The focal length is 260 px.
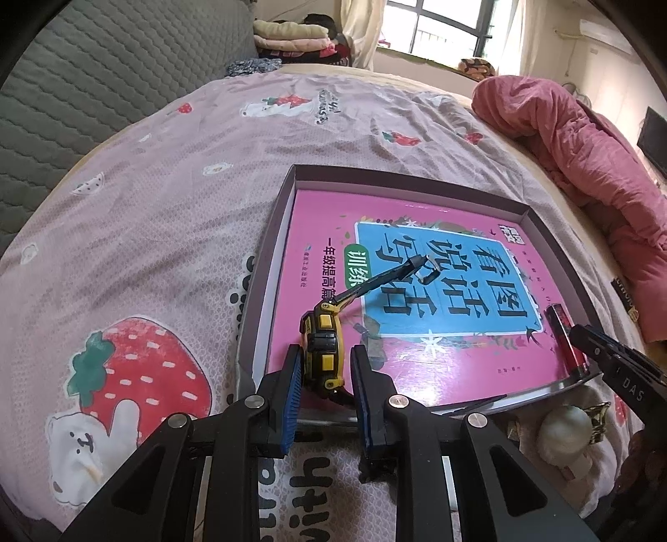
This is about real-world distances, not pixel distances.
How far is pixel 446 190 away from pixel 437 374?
0.668 ft

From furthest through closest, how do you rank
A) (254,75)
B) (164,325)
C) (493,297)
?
(254,75) > (493,297) > (164,325)

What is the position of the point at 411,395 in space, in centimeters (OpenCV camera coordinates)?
(4.8, 6.4, 13.6)

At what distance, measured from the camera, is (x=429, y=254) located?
20.9 cm

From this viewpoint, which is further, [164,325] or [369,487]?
[164,325]

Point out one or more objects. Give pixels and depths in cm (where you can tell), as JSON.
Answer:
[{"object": "bedspread", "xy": [167, 188], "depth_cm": 23.4}, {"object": "metal clip", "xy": [427, 271]}, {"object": "pink book", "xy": [417, 375], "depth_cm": 14.3}]

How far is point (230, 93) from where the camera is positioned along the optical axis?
47.8cm

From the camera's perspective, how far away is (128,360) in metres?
0.125

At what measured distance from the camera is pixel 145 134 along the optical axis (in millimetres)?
329

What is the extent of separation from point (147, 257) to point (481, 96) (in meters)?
1.160

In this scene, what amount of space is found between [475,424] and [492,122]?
109.0 cm

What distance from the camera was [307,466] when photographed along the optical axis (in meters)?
0.112

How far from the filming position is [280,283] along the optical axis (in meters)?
0.177

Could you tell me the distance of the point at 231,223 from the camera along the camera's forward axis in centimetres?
21.1

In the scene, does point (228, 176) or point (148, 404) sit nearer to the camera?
point (148, 404)

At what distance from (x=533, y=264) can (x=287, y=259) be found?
260mm

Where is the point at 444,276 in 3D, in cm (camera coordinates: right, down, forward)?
(9.3, -0.8, 19.5)

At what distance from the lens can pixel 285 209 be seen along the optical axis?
0.210 meters
